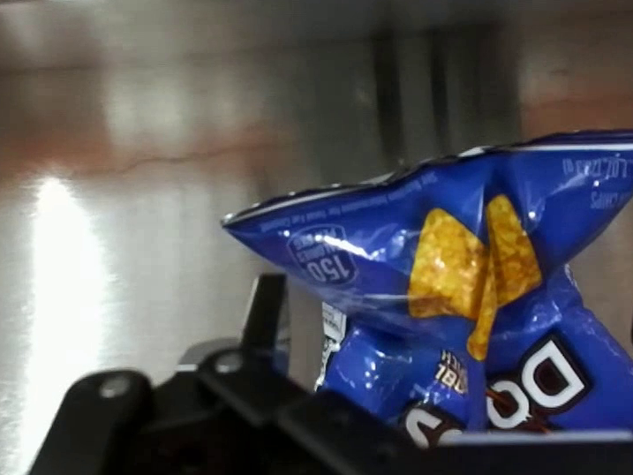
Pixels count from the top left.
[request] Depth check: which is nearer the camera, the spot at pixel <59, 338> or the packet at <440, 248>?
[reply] packet at <440, 248>
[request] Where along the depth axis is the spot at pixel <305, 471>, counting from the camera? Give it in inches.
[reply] 4
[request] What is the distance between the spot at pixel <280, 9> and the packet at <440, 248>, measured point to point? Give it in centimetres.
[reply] 8
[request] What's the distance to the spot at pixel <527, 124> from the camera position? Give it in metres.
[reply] 0.23
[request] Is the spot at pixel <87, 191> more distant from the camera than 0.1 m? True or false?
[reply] True
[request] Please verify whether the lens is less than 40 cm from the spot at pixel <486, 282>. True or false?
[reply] True
